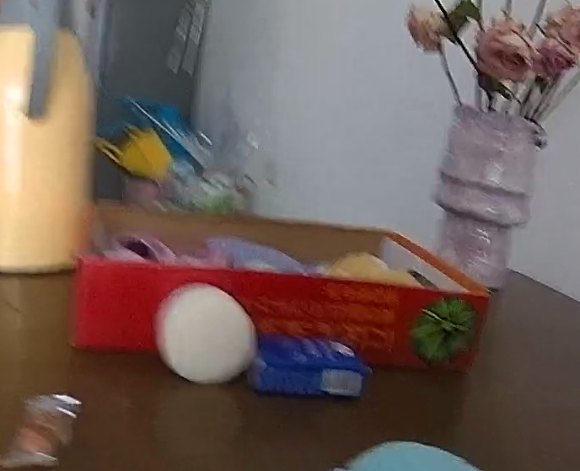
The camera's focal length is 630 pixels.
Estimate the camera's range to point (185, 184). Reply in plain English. Somewhere near 245.2 centimeters.
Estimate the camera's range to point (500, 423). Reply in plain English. Somewhere near 43.1 centimeters.
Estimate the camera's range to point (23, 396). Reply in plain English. Somewhere near 35.3 centimeters.
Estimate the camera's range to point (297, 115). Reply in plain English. Somewhere near 206.7 centimeters.
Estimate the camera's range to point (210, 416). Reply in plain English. Somewhere near 37.1 centimeters.
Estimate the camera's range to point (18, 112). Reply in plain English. Somewhere near 56.2 centimeters.
